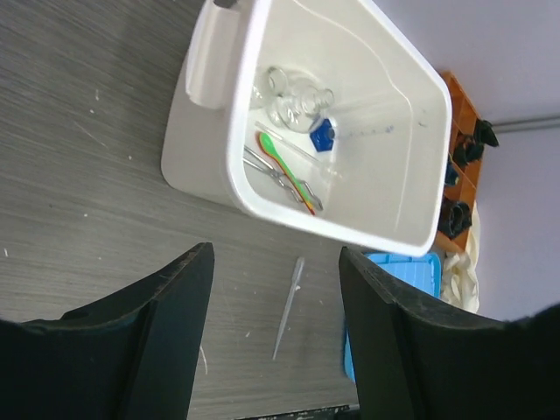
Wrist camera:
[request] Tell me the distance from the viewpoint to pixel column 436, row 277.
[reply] 821 mm.
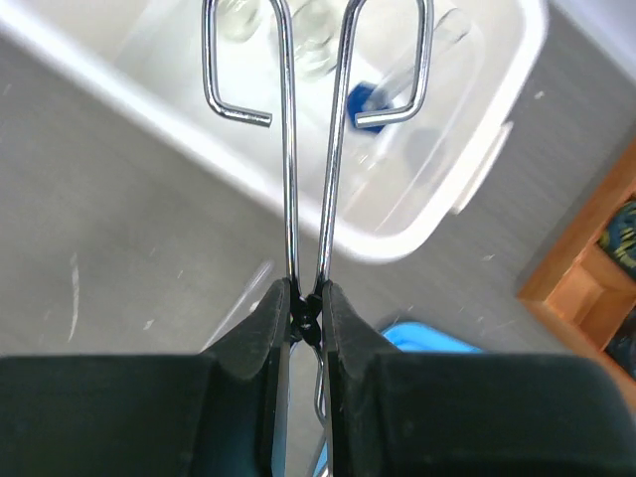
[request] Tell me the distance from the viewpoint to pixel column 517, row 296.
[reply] 459 mm.
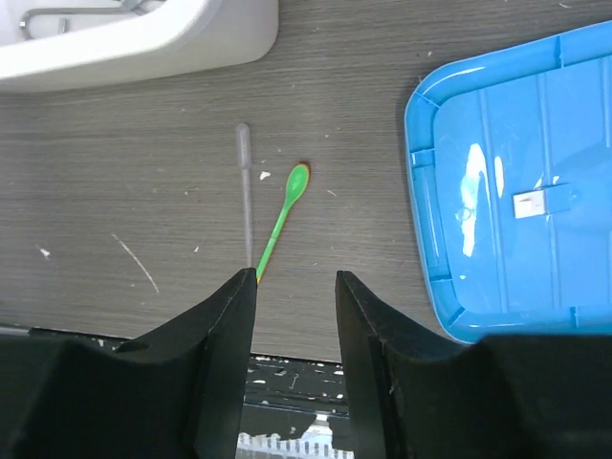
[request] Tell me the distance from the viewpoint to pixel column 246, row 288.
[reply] 124 mm.
